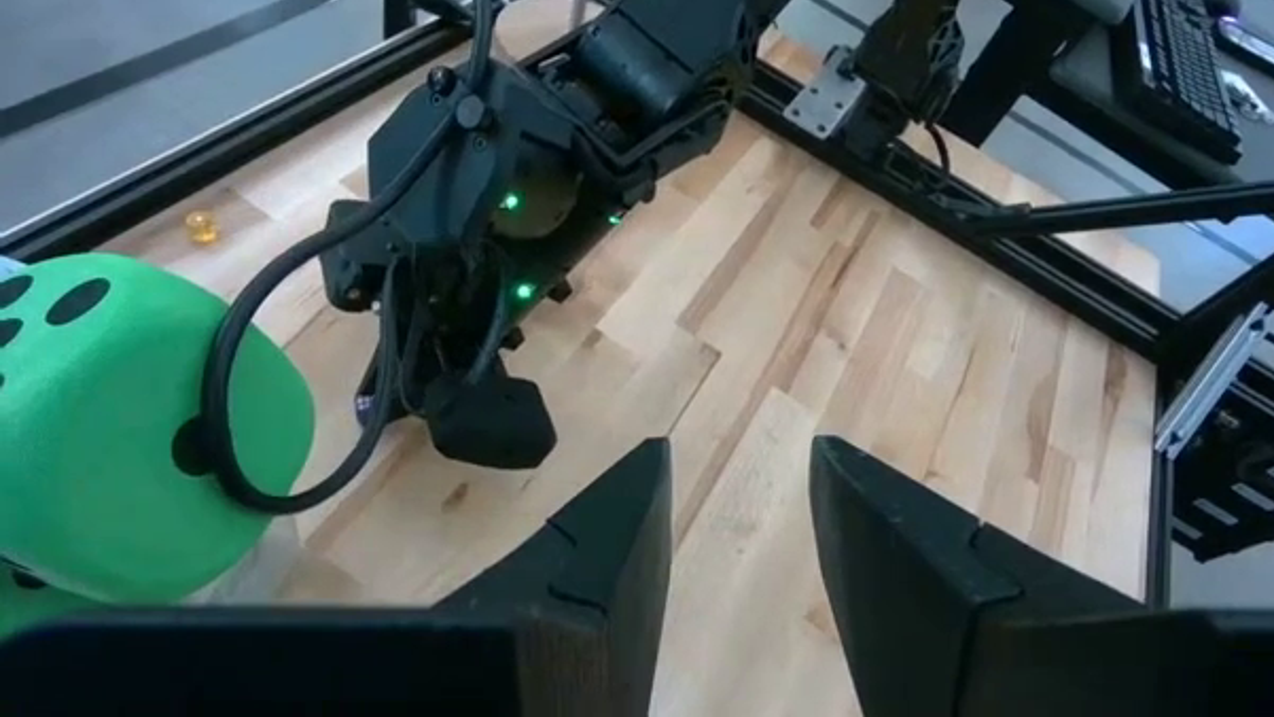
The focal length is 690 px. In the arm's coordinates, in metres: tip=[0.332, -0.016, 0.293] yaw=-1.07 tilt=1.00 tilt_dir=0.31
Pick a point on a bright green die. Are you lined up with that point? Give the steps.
Bright green die: pixel (124, 527)
Spot straight below the gripper: (531, 712)
Offset right in the image ≈ -0.127 m
Offset up in the image ≈ 0.012 m
Image right, in the arm's axes = (cos(yaw), sin(yaw)) = (cos(-1.07), sin(-1.07)) = (0.480, -0.877)
Image up, in the arm's axes = (-sin(yaw), cos(yaw)) = (0.877, 0.480)
Move = offset right × image right + offset up × image up = -0.127 × (0.480, -0.877) + 0.012 × (0.877, 0.480) = (-0.050, 0.117) m
New position = tip + move = (0.332, -0.016) + (-0.050, 0.117) = (0.282, 0.101) m
Distance to move = √((-0.050)² + 0.117²) = 0.127 m
Lined up (within 0.02 m)? 0.127 ≥ 0.02, so no
